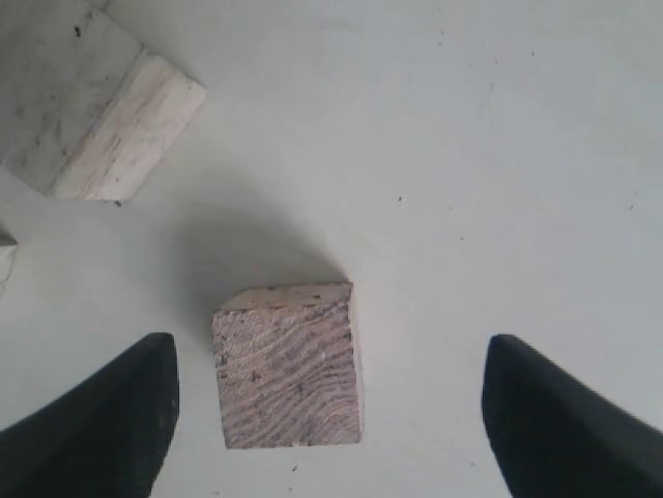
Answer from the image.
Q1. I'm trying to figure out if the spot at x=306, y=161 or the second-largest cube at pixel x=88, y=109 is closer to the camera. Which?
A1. The second-largest cube at pixel x=88, y=109.

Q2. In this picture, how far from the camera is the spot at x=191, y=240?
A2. Approximately 23.1 cm.

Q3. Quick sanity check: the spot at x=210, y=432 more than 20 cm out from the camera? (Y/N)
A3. Y.

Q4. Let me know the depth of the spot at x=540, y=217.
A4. Approximately 22.0 cm.

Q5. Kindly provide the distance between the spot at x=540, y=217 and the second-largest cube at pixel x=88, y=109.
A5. Approximately 18.0 cm.

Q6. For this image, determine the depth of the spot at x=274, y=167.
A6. Approximately 22.6 cm.

